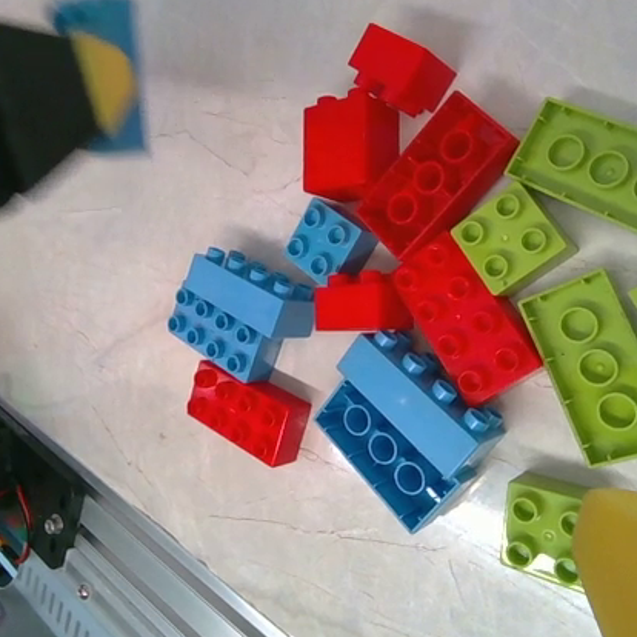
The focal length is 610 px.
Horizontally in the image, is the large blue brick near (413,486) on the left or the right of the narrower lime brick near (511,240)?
left

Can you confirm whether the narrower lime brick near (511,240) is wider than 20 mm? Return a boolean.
true

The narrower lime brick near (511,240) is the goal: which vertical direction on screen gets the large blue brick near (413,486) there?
up

